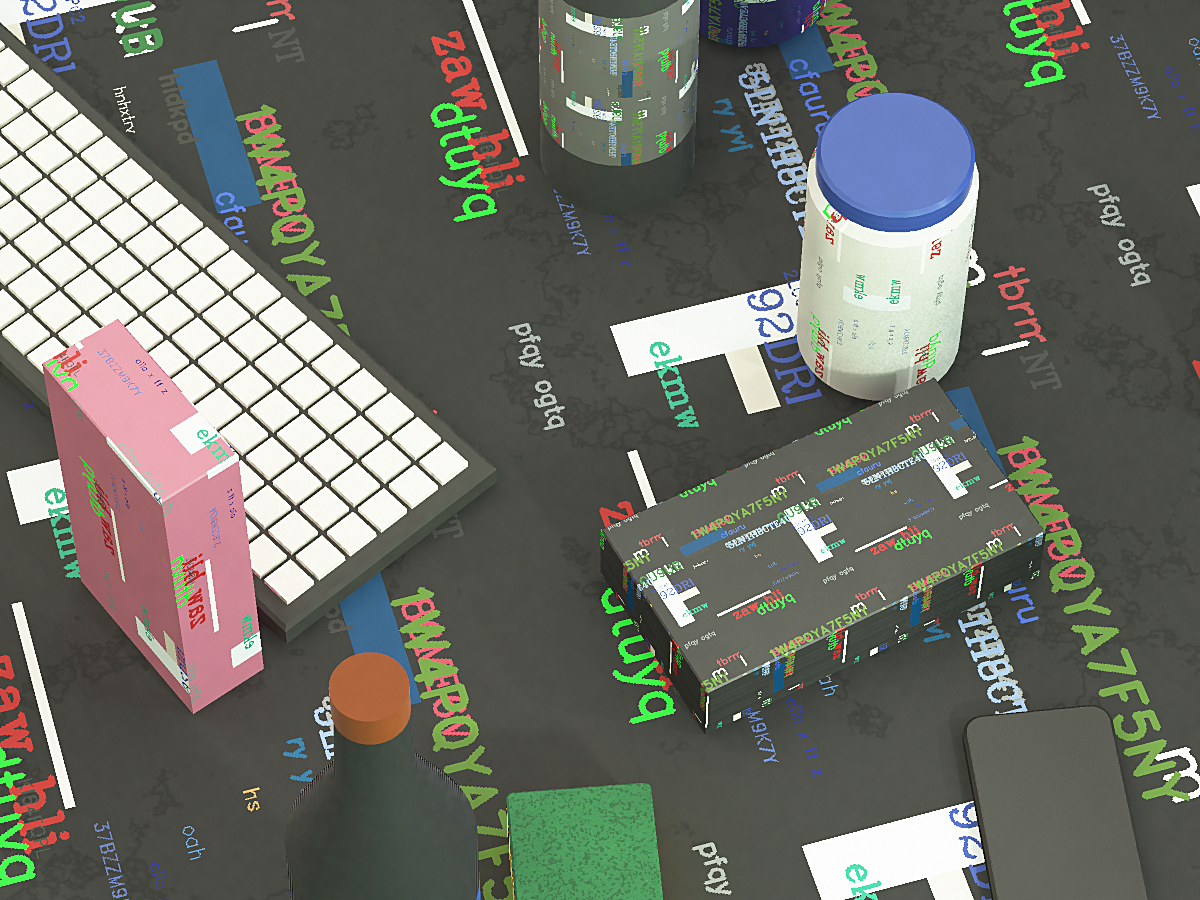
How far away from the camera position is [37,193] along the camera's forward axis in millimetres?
2083

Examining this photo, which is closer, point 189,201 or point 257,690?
point 257,690

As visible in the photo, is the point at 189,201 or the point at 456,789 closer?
the point at 456,789

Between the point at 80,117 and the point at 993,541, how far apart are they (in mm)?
505

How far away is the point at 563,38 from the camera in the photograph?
6.565 feet

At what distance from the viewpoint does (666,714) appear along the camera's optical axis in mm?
1940

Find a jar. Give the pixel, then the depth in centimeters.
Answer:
(886, 245), 192.9 centimeters

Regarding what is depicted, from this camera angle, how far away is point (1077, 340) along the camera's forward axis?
205.7 cm

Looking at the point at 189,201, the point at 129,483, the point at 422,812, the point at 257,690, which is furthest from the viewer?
the point at 189,201

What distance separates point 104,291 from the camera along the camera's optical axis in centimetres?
205.0

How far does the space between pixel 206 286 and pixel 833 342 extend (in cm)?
30.1

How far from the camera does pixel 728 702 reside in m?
1.921

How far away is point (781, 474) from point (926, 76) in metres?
0.278

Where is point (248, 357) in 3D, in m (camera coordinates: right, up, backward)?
(-0.166, 0.044, -2.030)

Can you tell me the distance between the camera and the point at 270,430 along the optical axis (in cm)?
200.9

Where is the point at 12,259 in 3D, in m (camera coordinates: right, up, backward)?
(-0.281, 0.091, -2.060)

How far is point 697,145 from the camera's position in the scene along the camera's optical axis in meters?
2.122

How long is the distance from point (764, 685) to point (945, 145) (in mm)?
256
